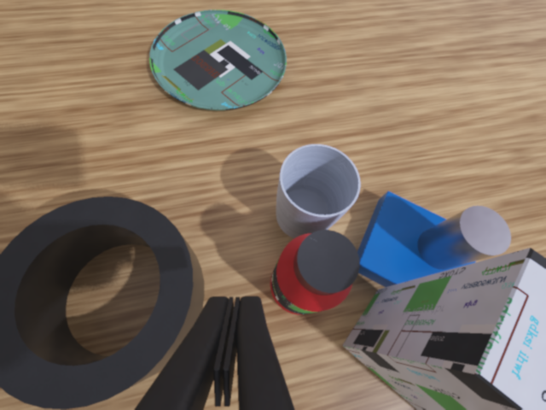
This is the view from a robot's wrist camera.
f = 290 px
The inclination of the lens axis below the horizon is 67 deg.
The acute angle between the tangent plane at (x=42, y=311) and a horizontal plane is 90 deg.
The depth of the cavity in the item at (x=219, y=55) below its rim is 0.7 centimetres.
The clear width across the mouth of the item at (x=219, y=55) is 13.2 centimetres.
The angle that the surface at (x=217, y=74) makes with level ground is 0 deg.
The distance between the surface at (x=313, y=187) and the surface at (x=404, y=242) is 8.1 centimetres.
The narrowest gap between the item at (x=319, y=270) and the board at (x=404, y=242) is 2.1 centimetres.
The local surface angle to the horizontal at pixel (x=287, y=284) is 65 deg.
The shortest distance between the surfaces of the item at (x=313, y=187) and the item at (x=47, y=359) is 6.6 centimetres.
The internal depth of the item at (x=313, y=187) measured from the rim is 6.1 centimetres.
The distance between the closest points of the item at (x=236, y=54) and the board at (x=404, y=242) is 14.0 centimetres.
